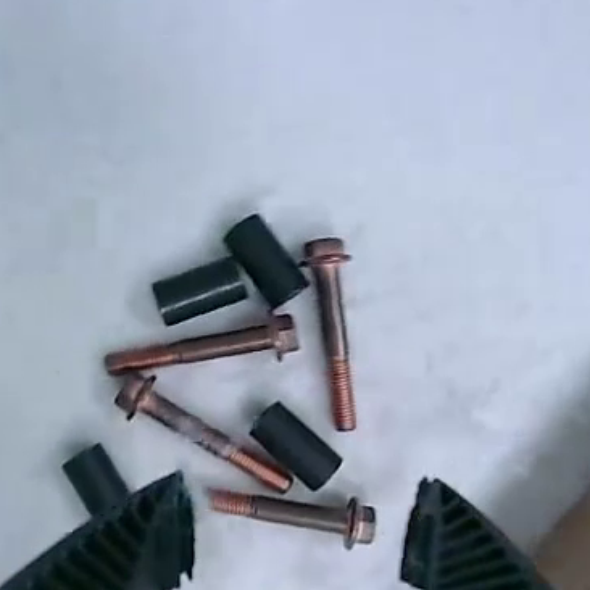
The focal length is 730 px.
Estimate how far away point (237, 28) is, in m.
0.280
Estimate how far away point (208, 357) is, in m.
0.267
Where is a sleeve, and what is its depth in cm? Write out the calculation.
Position in the image: (297, 444)
Edge pixels: (260, 413), (330, 480)
Size in the image = √((330 - 260)² + (480 - 413)²) = 97 px
Physical size ≈ 3.5 cm
Depth = focal length × physical size / size in the image = 730 × 3.5 / 97 = 26.3 cm
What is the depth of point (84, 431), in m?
0.282
